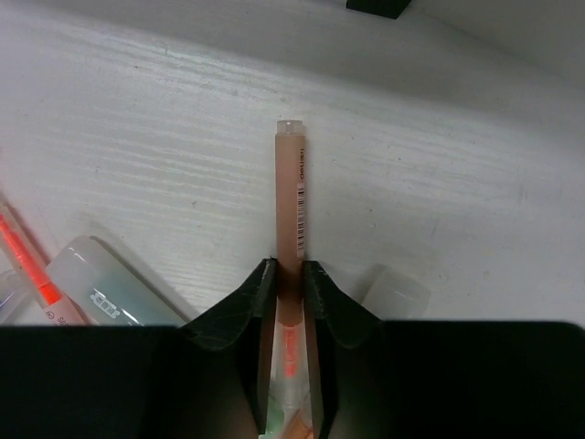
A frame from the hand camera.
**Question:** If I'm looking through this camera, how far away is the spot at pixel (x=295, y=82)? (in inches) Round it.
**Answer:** around 5 inches

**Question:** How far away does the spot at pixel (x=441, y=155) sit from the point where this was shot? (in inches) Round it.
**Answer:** around 6 inches

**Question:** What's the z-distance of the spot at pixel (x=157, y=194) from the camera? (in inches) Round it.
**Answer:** around 6 inches

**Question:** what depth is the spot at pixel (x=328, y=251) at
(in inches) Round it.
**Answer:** around 6 inches

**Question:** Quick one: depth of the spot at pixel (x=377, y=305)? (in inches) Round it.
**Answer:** around 6 inches

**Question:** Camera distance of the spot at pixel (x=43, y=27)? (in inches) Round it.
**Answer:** around 5 inches

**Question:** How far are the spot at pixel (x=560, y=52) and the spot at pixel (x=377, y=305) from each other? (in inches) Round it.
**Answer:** around 4 inches

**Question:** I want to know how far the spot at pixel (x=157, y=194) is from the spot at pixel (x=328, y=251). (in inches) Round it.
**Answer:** around 3 inches

